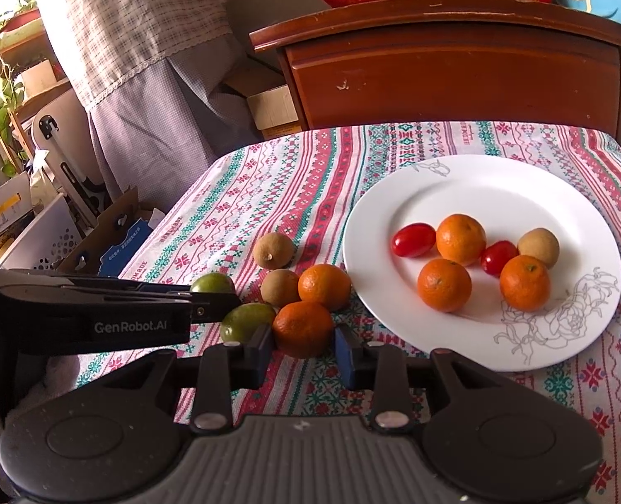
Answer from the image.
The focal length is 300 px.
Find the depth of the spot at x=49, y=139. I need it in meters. 0.507 m
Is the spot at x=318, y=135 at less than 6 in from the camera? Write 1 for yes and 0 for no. 0
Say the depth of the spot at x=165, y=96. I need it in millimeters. 459 mm
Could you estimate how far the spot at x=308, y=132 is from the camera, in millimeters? 364 mm
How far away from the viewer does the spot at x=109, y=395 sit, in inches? 2.2 in
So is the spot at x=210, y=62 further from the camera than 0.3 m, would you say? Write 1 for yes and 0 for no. 1
